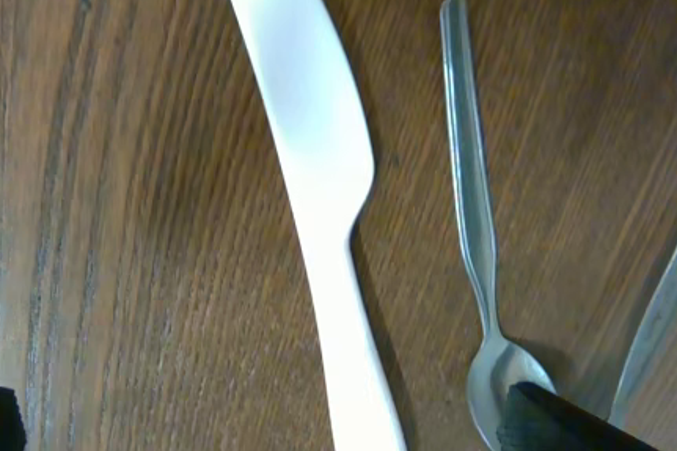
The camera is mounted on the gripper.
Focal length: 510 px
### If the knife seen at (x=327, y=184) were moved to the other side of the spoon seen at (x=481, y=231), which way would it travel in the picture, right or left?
Right

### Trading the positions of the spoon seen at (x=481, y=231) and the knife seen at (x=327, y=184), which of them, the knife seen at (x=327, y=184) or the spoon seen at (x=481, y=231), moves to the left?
The spoon

